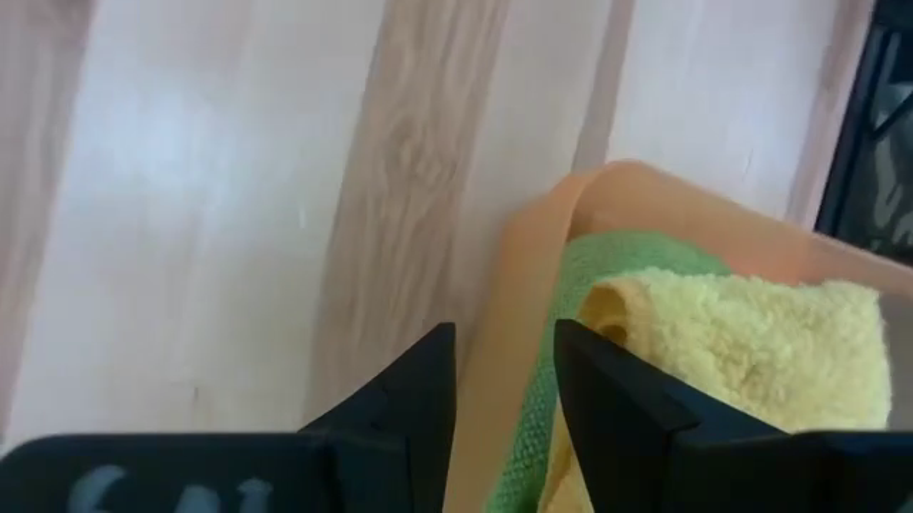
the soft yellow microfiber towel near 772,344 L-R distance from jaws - 6.1 cm to the right.
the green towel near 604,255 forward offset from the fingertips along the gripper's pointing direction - 4.9 cm.
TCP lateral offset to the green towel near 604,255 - 3.7 cm to the right.
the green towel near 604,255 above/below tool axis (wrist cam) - 0.5 cm up.
